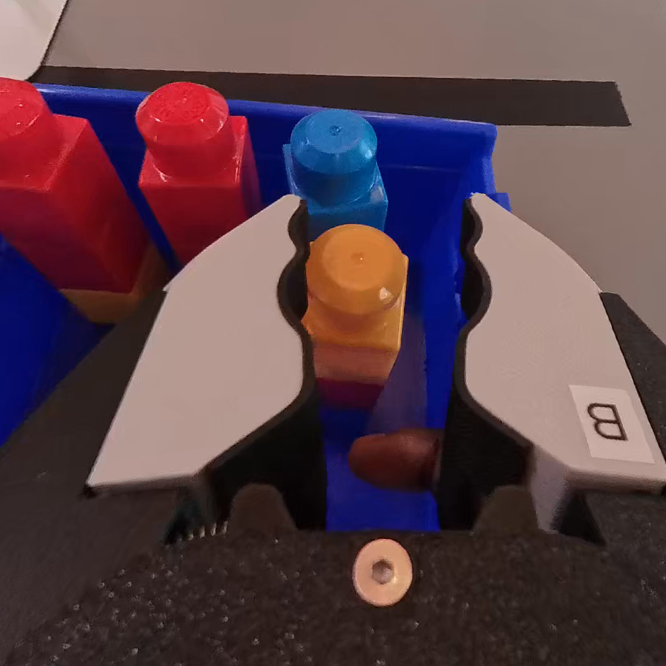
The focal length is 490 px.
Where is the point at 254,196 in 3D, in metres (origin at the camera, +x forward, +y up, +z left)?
(0.189, 0.055, 0.030)

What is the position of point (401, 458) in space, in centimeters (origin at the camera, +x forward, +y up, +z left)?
(19.6, -4.3, -2.7)

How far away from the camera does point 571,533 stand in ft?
0.223

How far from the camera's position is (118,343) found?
0.088 metres

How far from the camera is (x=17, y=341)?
0.236 meters

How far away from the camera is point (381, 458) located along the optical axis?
200mm

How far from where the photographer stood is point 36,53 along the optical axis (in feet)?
1.060

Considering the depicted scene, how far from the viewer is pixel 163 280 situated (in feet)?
0.855

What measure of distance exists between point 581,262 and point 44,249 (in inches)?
10.60

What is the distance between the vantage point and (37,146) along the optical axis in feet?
0.496

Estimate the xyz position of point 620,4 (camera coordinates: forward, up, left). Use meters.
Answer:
(0.364, 0.296, -0.259)

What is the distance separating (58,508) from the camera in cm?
6.9

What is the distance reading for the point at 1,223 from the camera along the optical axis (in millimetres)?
178
